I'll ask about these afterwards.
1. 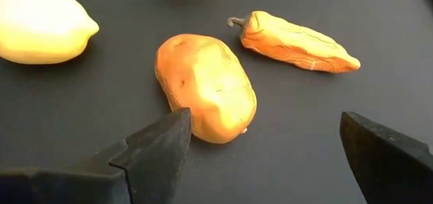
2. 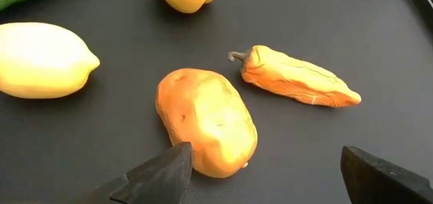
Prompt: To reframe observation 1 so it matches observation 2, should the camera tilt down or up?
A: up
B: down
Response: A: up

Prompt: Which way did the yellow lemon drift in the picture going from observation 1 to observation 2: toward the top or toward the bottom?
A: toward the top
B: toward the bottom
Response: B: toward the bottom

